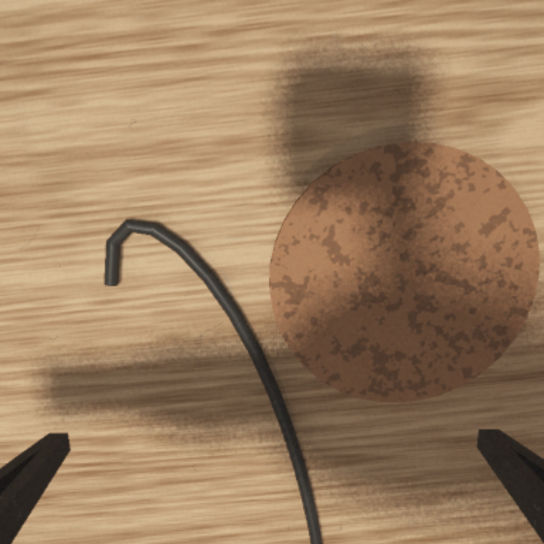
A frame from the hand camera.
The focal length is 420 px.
Ignoring left-right and up-down, how far ahead of the fingers along the approach axis is the coaster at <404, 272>? In meters, please. A rough figure will do.
Answer: Approx. 0.04 m.
how far pixel <337, 531> from gripper fingers
In meters, please. A rough figure will do.
Answer: About 0.08 m.
How far left/right must the TCP travel to sit in line with the coaster? In meters, please. A rough figure will do.
Answer: That's 0.04 m right.
Is pixel <121, 291> inside 0.05 m of the manipulator's finger tips? Reply YES or NO.
Answer: NO
Determine the vertical component, in the gripper camera image, of pixel <507, 24>'s offset from the gripper's pointing line. In meters, please. A rough figure will do.
Answer: Shift 0.11 m up to line up.
Align with pixel <507, 24>: left or right?
Answer: Right, that's it.
Report the distance pixel <507, 24> lies ahead of the fingertips along the gripper's heading. In meters, please. A rough figure will do.
Answer: Still 0.04 m.
